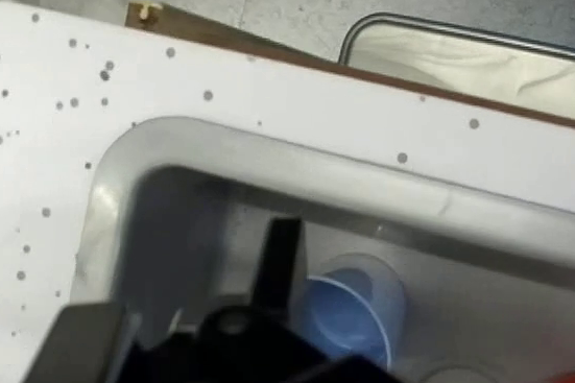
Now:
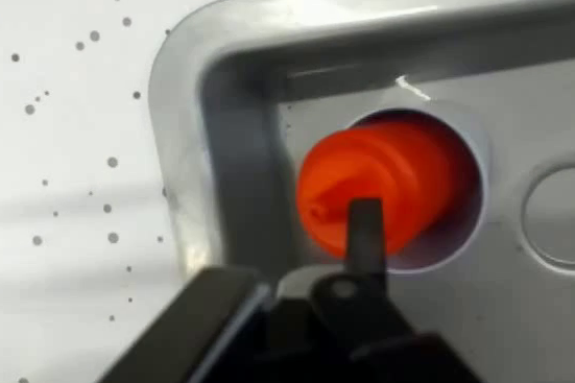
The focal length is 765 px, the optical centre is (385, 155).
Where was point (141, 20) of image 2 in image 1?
[116, 105]
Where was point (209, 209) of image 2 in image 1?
[106, 286]
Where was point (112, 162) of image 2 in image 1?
[45, 212]
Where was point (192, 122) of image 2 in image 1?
[124, 208]
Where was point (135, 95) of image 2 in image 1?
[86, 165]
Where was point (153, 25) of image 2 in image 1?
[124, 114]
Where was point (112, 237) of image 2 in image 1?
[20, 274]
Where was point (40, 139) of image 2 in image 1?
out of view
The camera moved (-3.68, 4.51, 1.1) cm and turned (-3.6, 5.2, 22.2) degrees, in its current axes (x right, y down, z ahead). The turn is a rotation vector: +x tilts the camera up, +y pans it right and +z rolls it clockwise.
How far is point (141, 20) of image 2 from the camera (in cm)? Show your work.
In image 1: (116, 105)
Lens distortion: small
With the camera's turn undone = (116, 105) rotated by (3.6, -5.2, -22.2) degrees = (28, 178)
Parallax in y = 178 - 20 = 158 px
Pixels from centre = 178 - 155 = 23 px
Depth = (focal length × move down - pixels from centre × move ahead) / parallax = (765 × 4.51 - 23 × 1.1) / 158 = (3450.15 - 25.3) / 158 = 3424.85 / 158 = 21.7 cm
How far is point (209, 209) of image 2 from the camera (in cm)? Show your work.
In image 1: (106, 286)
Lens distortion: small
With the camera's turn undone = (106, 286) rotated by (3.6, -5.2, -22.2) degrees = (94, 353)
Parallax in y = 353 - 209 = 144 px
Pixels from centre = 353 - 155 = 198 px
Depth = (focal length × move down - pixels from centre × move ahead) / parallax = (765 × 4.51 - 198 × 1.1) / 144 = (3450.15 - 217.8) / 144 = 3232.35 / 144 = 22.4 cm
